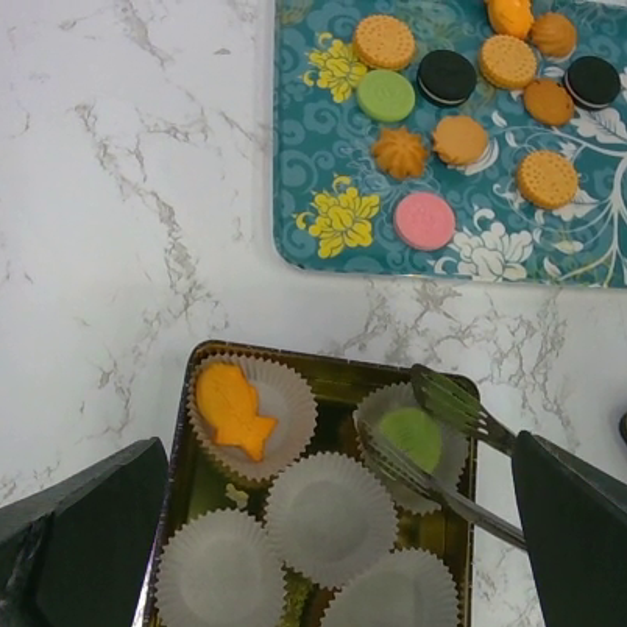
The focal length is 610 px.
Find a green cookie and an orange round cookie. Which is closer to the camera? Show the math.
Green cookie: at (412, 429), depth ≈ 38.6 cm
Orange round cookie: at (384, 39), depth ≈ 46.6 cm
Comparison: 38.6 < 46.6
Closer to the camera: green cookie
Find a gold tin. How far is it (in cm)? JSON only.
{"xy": [342, 382], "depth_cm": 37.2}
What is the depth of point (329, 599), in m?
0.337
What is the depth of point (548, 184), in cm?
45.6
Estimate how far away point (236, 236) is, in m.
0.417
